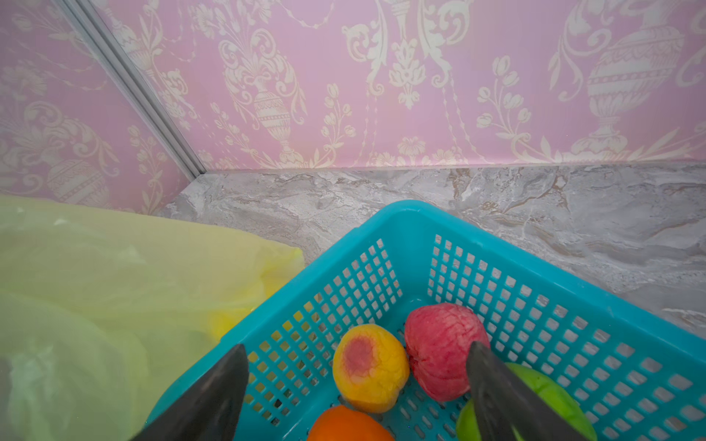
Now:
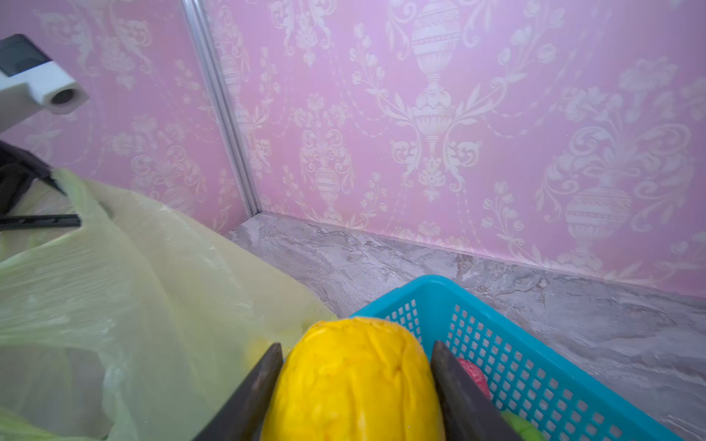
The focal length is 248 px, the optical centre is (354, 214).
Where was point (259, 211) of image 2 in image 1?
[202, 171]
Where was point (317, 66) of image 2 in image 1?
out of view
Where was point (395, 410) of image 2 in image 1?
moved
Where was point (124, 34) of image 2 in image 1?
out of view
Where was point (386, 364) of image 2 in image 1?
moved
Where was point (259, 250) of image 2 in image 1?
[207, 220]
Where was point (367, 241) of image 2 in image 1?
[339, 179]
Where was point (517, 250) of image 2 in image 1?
[521, 148]
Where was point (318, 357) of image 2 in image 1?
moved
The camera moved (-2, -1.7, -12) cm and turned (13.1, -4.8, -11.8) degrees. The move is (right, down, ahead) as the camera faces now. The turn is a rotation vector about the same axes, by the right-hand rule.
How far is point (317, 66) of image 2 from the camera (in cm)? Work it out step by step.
In image 1: out of view, so can't triangulate
Depth ≈ 55.2 cm
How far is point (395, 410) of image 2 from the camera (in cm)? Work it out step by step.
In image 1: it moved, so can't triangulate
Depth ≈ 6.5 cm
